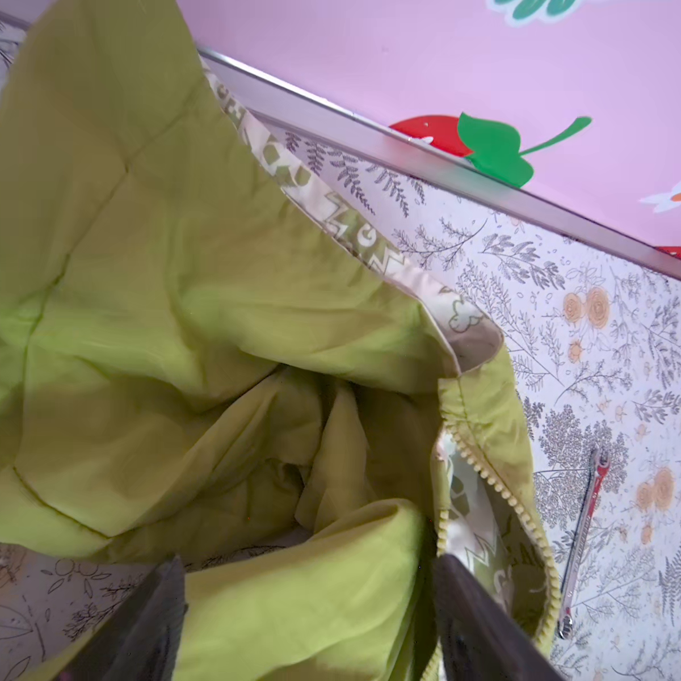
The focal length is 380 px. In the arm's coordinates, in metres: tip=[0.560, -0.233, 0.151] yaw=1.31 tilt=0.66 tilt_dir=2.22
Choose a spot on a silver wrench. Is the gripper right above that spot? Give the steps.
Silver wrench: at (581, 531)
Going straight down, the gripper lands at: (214, 476)
Error right in the image ≈ 0.355 m
Error up in the image ≈ -0.094 m
Image right, in the arm's axes = (cos(yaw), sin(yaw)) = (cos(1.31), sin(1.31)) = (0.258, 0.966)
Image up, in the arm's axes = (-sin(yaw), cos(yaw)) = (-0.966, 0.258)
Move = error right × image right + error up × image up = 0.355 × (0.258, 0.966) + (-0.094) × (-0.966, 0.258) = (0.182, 0.319) m
New position = tip + move = (0.560, -0.233) + (0.182, 0.319) = (0.742, 0.086) m
Length of the move = √(0.182² + 0.319²) = 0.367 m
Lined up (within 0.02 m)? 0.367 ≥ 0.02, so no
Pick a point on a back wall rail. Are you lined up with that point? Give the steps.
Back wall rail: at (490, 176)
Going straight down, the gripper lands at: (214, 476)
Error right in the image ≈ 0.252 m
Error up in the image ≈ 0.214 m
Image right, in the arm's axes = (cos(yaw), sin(yaw)) = (cos(1.31), sin(1.31)) = (0.258, 0.966)
Image up, in the arm's axes = (-sin(yaw), cos(yaw)) = (-0.966, 0.258)
Move = error right × image right + error up × image up = 0.252 × (0.258, 0.966) + 0.214 × (-0.966, 0.258) = (-0.142, 0.299) m
New position = tip + move = (0.560, -0.233) + (-0.142, 0.299) = (0.418, 0.066) m
Length of the move = √((-0.142)² + 0.299²) = 0.331 m
Lined up (within 0.02 m)? 0.331 ≥ 0.02, so no
